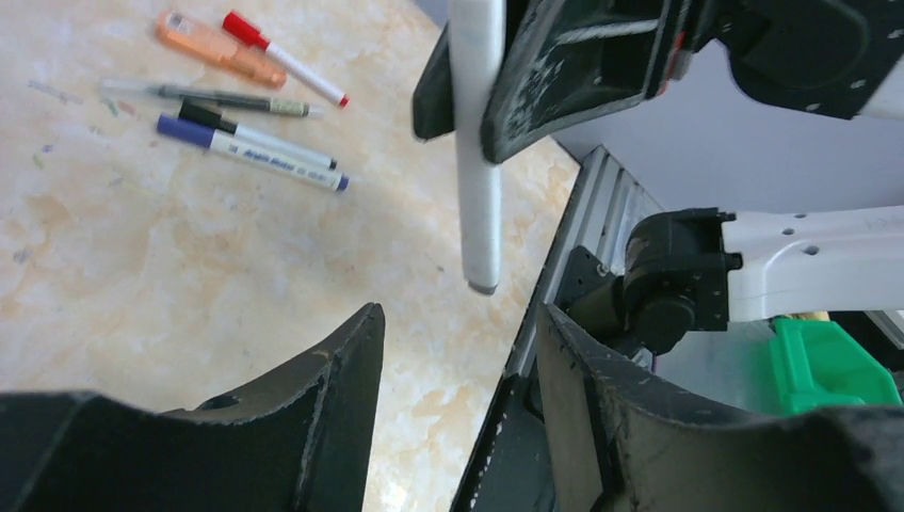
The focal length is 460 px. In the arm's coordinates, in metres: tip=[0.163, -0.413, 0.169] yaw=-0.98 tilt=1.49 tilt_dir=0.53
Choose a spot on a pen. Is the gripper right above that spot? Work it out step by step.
Pen: at (177, 128)
Going straight down, the gripper lands at: (309, 424)
Error right in the picture ≈ -0.119 m
Error up in the picture ≈ 0.157 m
Picture right, in the arm's axes = (cos(yaw), sin(yaw)) = (cos(-0.98), sin(-0.98)) = (0.557, -0.830)
Picture up, in the arm's axes = (-sin(yaw), cos(yaw)) = (0.830, 0.557)
Move = error right × picture right + error up × picture up = -0.119 × (0.557, -0.830) + 0.157 × (0.830, 0.557) = (0.064, 0.186) m
Target = tip + move = (0.163, -0.413) + (0.064, 0.186) = (0.227, -0.227) m
Length of the move = √(0.064² + 0.186²) = 0.197 m
Lined up (within 0.02 m)? 0.197 ≥ 0.02, so no
